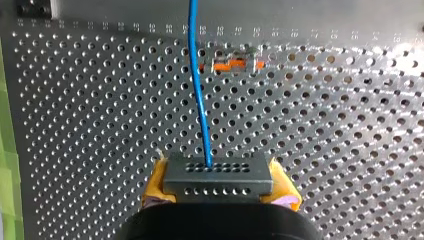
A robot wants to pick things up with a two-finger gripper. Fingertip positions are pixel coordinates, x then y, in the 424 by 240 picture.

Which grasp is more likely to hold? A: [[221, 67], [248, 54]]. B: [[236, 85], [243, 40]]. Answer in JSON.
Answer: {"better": "B", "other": "too_narrow"}

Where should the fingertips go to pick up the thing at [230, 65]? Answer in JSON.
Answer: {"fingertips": [[236, 44], [236, 81]]}

